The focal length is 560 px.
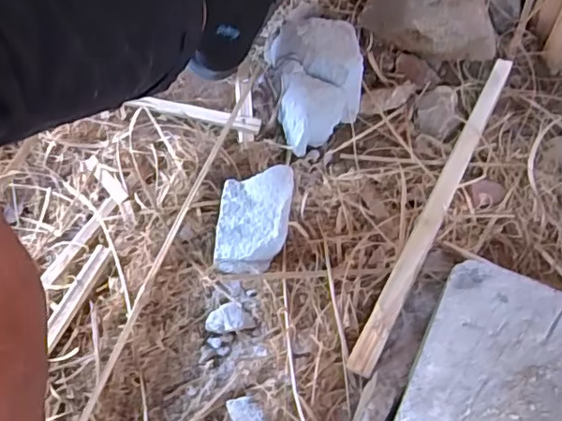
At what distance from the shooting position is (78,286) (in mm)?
572

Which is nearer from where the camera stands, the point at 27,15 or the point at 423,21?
the point at 27,15

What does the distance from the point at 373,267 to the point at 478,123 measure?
268 millimetres

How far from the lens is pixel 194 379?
1.824 ft

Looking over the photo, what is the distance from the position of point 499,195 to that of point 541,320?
0.696 ft

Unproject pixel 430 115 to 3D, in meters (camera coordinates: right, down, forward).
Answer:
(0.205, -0.131, 0.771)

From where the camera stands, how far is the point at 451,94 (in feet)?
2.526

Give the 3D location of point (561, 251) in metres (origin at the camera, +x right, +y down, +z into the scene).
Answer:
(0.340, 0.049, 0.681)

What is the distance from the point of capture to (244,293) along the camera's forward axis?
60.3 centimetres

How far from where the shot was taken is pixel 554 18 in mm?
891

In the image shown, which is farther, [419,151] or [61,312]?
[419,151]

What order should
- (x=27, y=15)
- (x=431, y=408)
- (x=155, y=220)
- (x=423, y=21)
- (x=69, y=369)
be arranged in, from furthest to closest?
(x=423, y=21) > (x=155, y=220) > (x=69, y=369) > (x=431, y=408) > (x=27, y=15)

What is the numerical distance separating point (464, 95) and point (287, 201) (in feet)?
1.240

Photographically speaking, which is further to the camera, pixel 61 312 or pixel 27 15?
pixel 61 312

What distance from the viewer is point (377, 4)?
848mm

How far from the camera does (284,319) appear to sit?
22.91 inches

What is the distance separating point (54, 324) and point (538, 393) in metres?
0.450

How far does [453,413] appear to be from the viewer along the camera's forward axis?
461 millimetres

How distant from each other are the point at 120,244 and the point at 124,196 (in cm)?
6.3

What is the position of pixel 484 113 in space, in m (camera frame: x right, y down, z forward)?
(0.278, -0.132, 0.766)

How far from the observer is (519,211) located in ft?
2.256

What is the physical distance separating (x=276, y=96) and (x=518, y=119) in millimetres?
340

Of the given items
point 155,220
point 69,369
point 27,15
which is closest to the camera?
point 27,15
